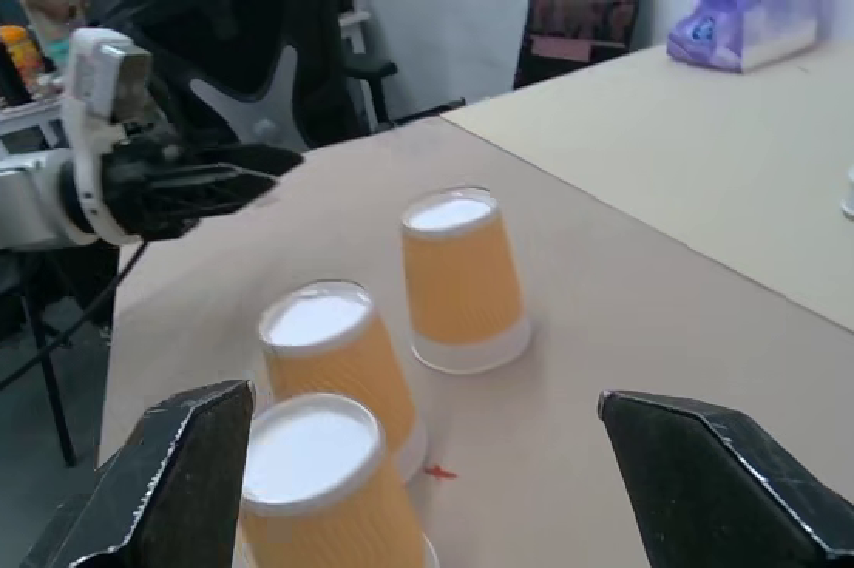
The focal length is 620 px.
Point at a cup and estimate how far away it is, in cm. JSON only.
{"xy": [471, 327], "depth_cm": 32.9}
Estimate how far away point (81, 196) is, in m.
0.374
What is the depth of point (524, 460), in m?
0.288
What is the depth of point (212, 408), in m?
0.081
